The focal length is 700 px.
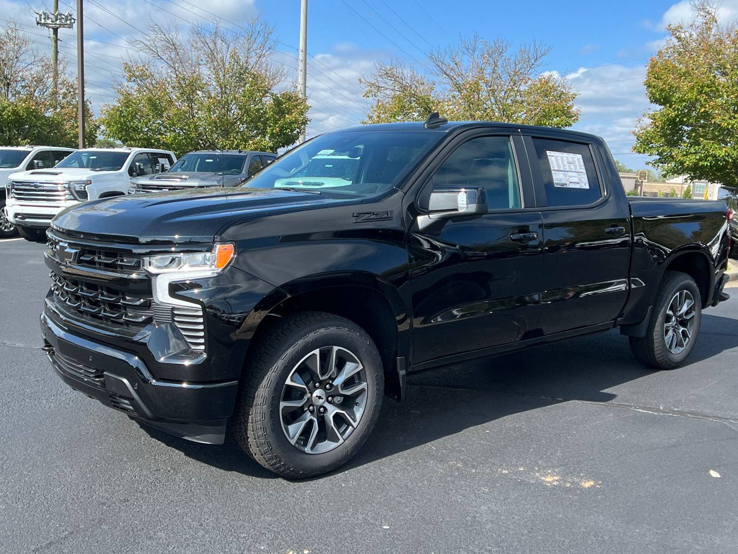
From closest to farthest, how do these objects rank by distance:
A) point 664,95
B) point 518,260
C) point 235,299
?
point 235,299
point 518,260
point 664,95

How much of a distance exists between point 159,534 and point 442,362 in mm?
1872

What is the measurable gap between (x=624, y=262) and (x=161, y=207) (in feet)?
11.2

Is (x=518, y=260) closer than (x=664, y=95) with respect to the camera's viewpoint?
Yes

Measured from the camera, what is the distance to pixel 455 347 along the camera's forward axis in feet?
13.9

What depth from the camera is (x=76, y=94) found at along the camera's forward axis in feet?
110

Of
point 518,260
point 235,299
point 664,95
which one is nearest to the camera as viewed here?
point 235,299

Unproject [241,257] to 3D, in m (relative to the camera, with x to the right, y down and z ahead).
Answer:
(-0.60, -0.09, 3.29)

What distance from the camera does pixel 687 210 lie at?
579 centimetres

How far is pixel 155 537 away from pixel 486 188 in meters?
2.80

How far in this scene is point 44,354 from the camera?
5.84 metres

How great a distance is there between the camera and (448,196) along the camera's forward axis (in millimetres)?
3883

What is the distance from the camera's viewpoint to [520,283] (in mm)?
4484

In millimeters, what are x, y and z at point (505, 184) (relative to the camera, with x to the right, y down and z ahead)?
(897, -610, 4599)

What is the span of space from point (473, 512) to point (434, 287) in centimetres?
127

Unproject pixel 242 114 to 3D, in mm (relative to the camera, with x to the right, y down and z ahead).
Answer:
(-4446, -5703, 24702)

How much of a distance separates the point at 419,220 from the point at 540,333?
138cm

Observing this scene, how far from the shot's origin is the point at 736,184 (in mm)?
17050

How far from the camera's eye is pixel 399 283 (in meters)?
3.85

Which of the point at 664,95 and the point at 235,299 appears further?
the point at 664,95

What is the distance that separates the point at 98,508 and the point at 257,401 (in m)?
0.89

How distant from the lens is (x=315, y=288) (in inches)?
139
